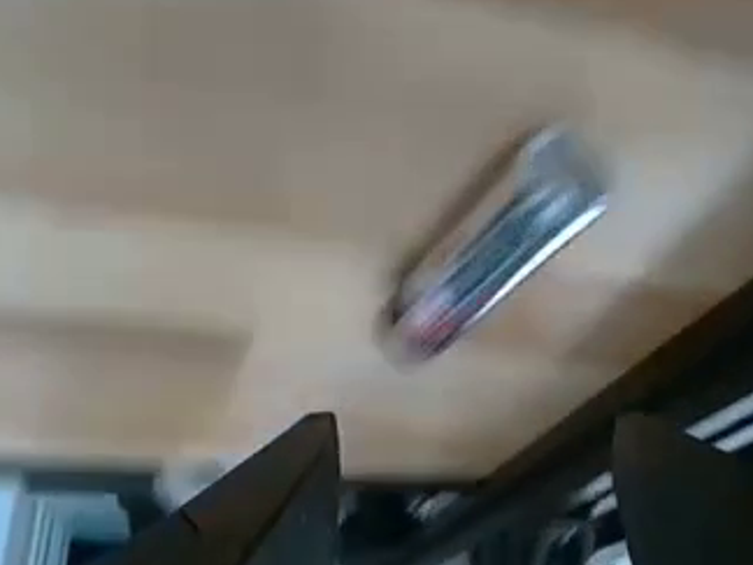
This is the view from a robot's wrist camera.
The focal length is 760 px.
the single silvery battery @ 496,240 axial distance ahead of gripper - 1.0 inches
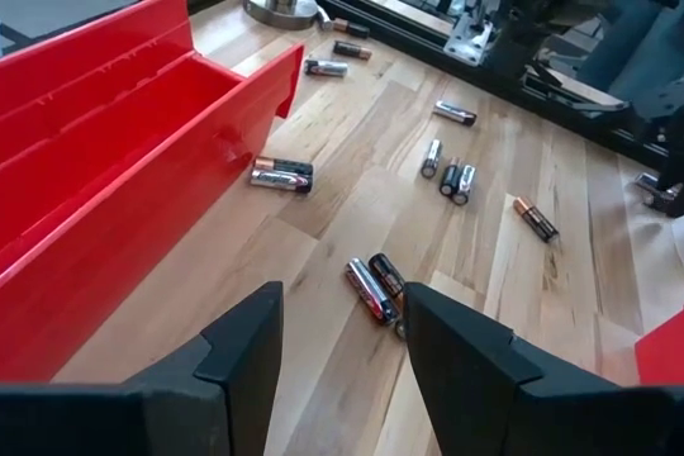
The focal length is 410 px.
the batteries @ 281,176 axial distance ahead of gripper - 9.0 inches
